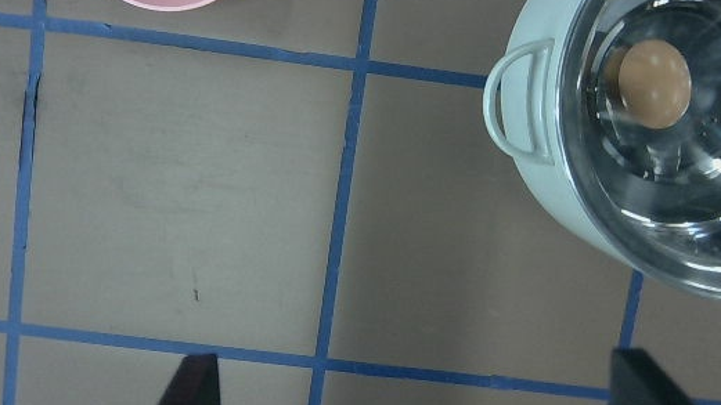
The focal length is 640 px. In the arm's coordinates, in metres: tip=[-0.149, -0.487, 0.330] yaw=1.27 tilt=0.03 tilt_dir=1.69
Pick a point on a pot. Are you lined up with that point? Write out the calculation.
Pot: pixel (640, 93)
Where the gripper would land: (365, 170)
Offset right in the picture ~ 0.182 m
Offset up in the picture ~ 0.058 m
Picture right, in the arm's axes = (cos(yaw), sin(yaw)) = (cos(1.27), sin(1.27)) = (0.296, 0.955)
Picture up, in the arm's axes = (-sin(yaw), cos(yaw)) = (-0.955, 0.296)
Move = offset right * picture right + offset up * picture up = 0.182 * (0.296, 0.955) + 0.058 * (-0.955, 0.296) = (-0.002, 0.191) m
Target = tip + move = (-0.149, -0.487) + (-0.002, 0.191) = (-0.151, -0.296) m
Distance to move = sqrt((-0.002)**2 + 0.191**2) = 0.191 m
Lined up (within 0.02 m)? 0.191 >= 0.02, so no
